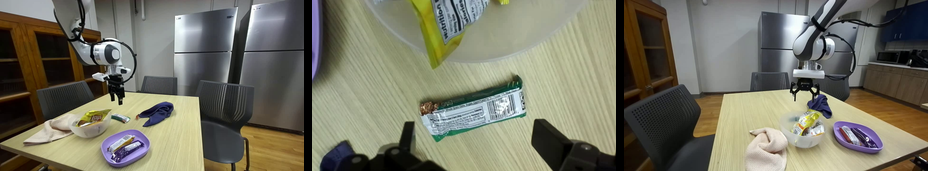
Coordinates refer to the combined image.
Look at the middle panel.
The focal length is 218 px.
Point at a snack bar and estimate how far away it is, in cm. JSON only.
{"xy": [474, 111], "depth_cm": 25.9}
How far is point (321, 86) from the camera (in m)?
0.274
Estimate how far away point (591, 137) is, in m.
0.296
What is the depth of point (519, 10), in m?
0.236
